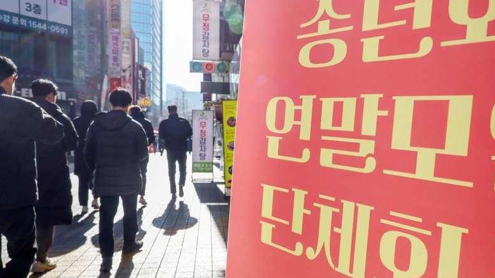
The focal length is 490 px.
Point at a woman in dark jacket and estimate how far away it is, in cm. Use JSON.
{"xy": [51, 176], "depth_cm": 404.8}
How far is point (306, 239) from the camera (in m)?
1.717
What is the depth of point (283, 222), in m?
1.773
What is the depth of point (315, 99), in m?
1.711
